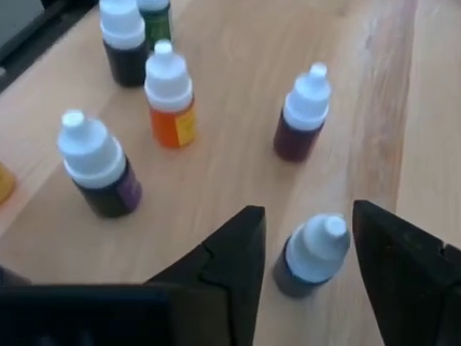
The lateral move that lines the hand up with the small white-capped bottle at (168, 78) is 4.9 centimetres left.
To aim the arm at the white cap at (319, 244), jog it 0.1 centimetres right and 0.2 centimetres down.
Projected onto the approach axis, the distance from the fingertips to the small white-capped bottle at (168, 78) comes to 3.0 centimetres.
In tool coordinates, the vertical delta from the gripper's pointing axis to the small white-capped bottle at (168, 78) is 3.7 centimetres up.
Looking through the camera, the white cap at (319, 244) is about 9.7 centimetres away.
